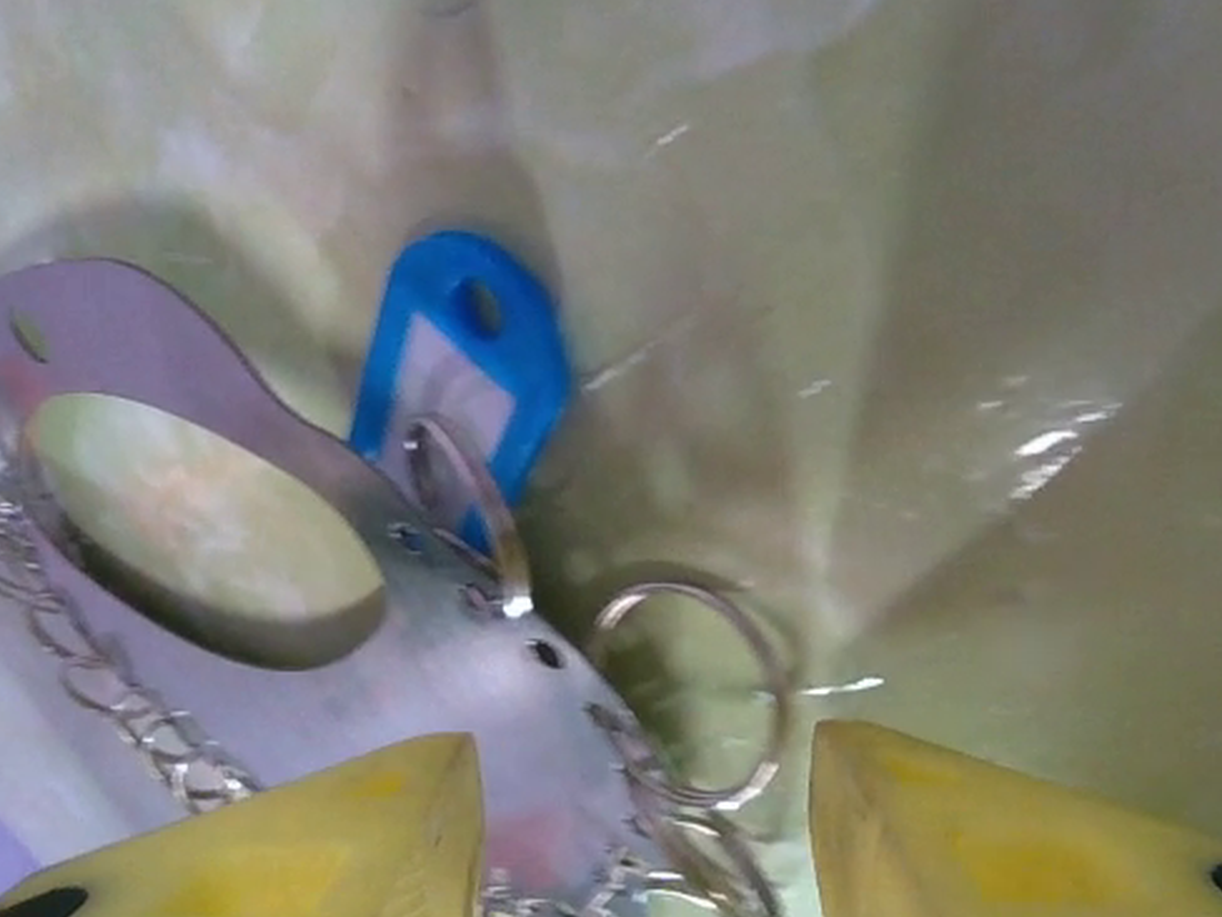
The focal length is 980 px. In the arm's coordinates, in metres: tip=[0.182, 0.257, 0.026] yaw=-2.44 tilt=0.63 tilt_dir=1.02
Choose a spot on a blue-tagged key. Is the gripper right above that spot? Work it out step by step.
Blue-tagged key: at (467, 352)
Going straight down, the gripper lands at: (721, 673)
Error right in the picture ≈ -0.028 m
Error up in the picture ≈ 0.032 m
Picture right, in the arm's axes = (cos(yaw), sin(yaw)) = (cos(-2.44), sin(-2.44)) = (-0.764, -0.645)
Picture up, in the arm's axes = (-sin(yaw), cos(yaw)) = (0.645, -0.764)
Move = error right × picture right + error up × picture up = -0.028 × (-0.764, -0.645) + 0.032 × (0.645, -0.764) = (0.042, -0.006) m
New position = tip + move = (0.182, 0.257) + (0.042, -0.006) = (0.224, 0.251) m
Length of the move = √(0.042² + (-0.006)²) = 0.042 m
Lined up (within 0.02 m)? 0.042 ≥ 0.02, so no
